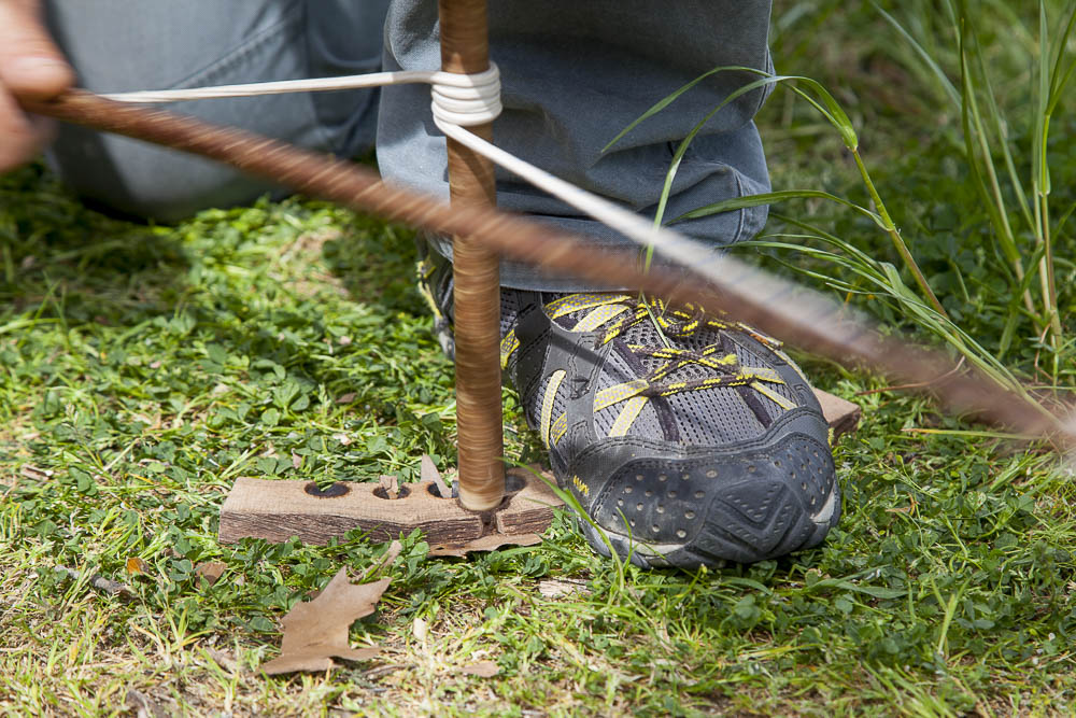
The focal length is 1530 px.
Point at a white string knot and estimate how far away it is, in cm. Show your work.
Location: (466, 97)
Endpoints: (433, 101), (499, 93)
Span in pixels = √((499 − 433)² + (101 − 93)²) = 66 px
True span ≈ 2.4 cm
Distance = focal length × true span / span in pixels = 1530 × 2.4 / 66 = 55.6 cm
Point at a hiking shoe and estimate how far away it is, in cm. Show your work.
Location: (668, 425)
Endpoints: (426, 267), (826, 529)
Span in pixels = √((826 − 426)² + (529 − 267)²) = 478 px
True span ≈ 19.7 cm
Distance = focal length × true span / span in pixels = 1530 × 19.7 / 478 = 63.1 cm
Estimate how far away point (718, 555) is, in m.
0.601
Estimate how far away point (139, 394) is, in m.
0.740
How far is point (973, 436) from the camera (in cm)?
69.8
